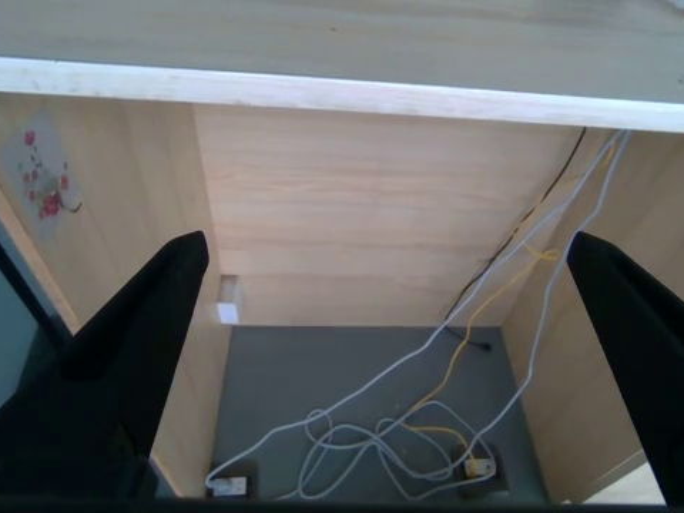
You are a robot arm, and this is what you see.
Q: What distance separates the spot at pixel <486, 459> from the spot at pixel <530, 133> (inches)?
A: 29.2 inches.
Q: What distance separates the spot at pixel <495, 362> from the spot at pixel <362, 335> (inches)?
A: 14.3 inches.
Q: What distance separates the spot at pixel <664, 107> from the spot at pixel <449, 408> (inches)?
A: 41.7 inches.
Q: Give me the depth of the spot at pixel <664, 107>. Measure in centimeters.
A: 23.7 centimeters.
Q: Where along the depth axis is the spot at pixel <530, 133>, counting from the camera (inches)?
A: 34.9 inches.
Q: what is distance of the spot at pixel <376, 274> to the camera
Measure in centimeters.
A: 116.3 centimeters.
